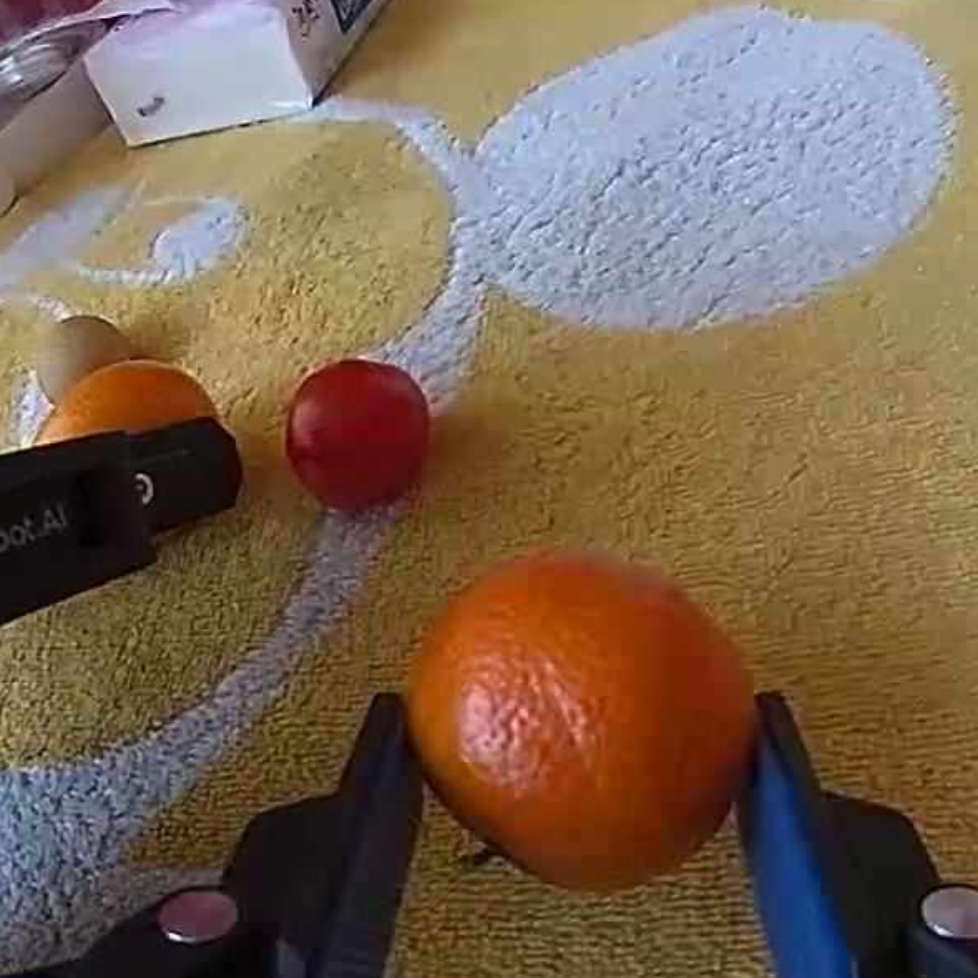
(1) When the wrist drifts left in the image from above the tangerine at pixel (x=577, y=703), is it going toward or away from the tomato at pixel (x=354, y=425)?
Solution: toward
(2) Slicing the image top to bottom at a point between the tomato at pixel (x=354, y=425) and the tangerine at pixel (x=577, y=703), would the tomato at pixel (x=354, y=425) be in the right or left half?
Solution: left
